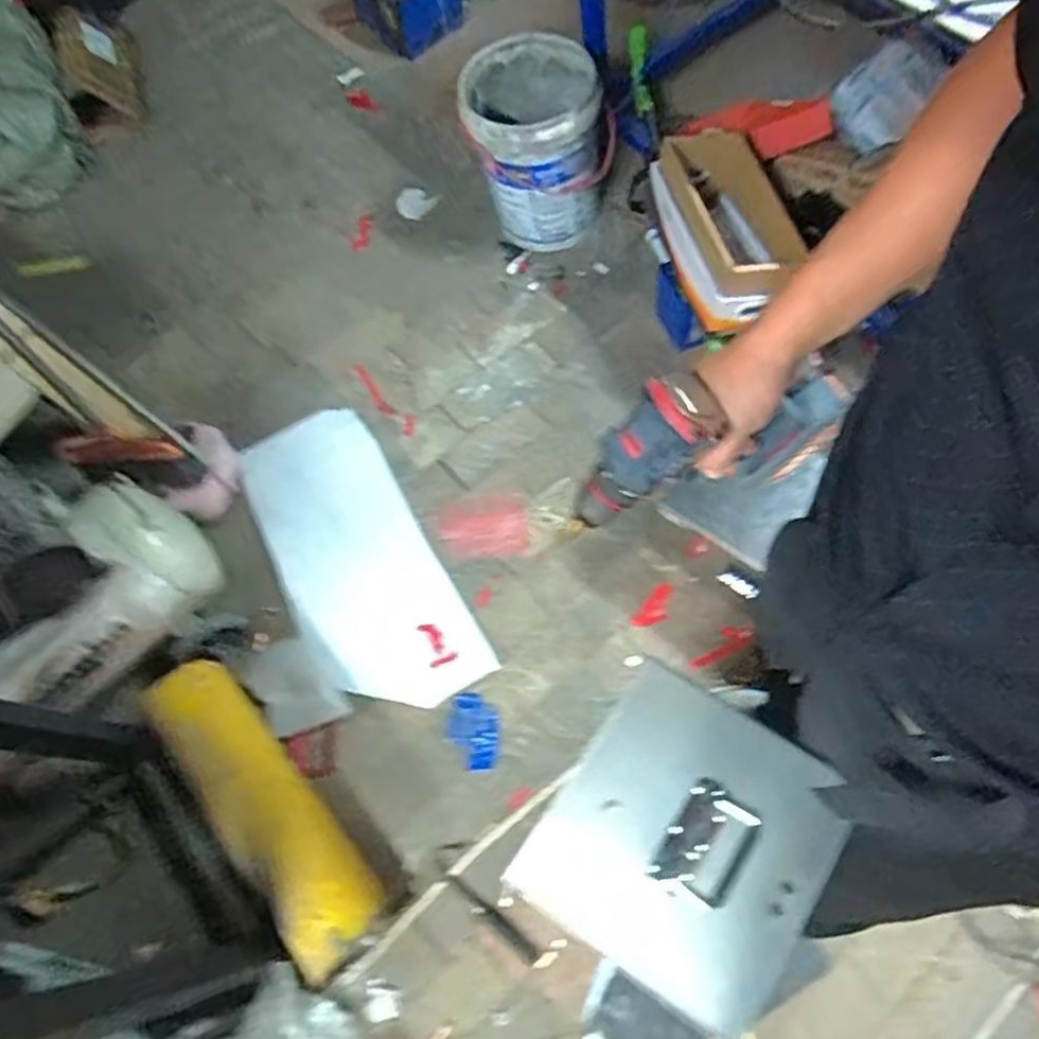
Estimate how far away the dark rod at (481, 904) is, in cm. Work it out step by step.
Endpoints: (441, 847), (530, 965)
Actual span ≈ 25.8 cm
Apparent span = √((530 − 441)² + (965 − 847)²) = 148 px
Focal length ≈ 730 px
Depth = focal length × actual span / apparent span = 730 × 25.8 / 148 = 127.3 cm
